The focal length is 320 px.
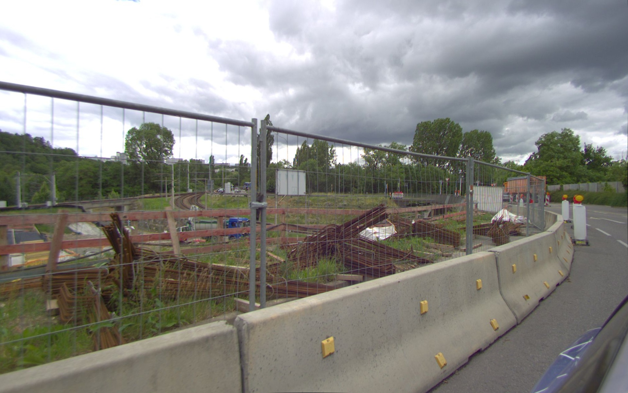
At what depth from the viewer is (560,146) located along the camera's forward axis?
207 ft

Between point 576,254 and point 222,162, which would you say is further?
point 576,254

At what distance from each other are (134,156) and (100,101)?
1.07 feet

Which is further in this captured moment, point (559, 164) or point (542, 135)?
point (542, 135)

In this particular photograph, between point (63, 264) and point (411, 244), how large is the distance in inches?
1421

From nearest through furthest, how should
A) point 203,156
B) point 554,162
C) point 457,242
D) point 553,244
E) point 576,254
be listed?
point 203,156 → point 553,244 → point 576,254 → point 457,242 → point 554,162

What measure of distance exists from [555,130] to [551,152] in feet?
15.6

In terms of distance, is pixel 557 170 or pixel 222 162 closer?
pixel 222 162

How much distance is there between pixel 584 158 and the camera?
6675 cm

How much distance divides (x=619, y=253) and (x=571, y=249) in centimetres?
170

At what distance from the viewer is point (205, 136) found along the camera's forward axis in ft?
7.04

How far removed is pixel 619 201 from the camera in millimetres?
32228

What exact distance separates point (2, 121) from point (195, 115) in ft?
3.08

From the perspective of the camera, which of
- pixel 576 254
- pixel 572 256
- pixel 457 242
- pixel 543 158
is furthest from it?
pixel 543 158

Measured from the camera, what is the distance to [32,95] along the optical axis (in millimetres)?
1696

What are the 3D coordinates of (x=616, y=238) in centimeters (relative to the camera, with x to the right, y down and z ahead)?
(1053, 150, 1115)

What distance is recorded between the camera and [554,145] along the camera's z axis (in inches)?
2582

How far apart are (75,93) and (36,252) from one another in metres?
40.9

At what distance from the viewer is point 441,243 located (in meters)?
8.88

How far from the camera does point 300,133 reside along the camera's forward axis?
9.06 ft

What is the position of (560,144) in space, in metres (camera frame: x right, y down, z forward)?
(49.01, -9.05, 63.37)

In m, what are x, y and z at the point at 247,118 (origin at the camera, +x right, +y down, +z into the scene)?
(-0.45, -0.51, 2.34)

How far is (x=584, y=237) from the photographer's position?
10.4 m
